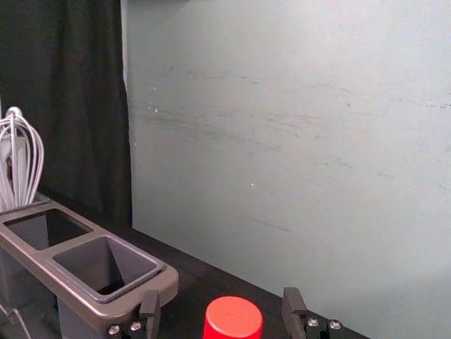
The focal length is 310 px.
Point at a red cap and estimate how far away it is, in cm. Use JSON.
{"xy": [233, 324], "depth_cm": 15.0}
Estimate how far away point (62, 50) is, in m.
0.825
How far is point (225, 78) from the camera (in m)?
0.741
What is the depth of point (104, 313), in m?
0.164
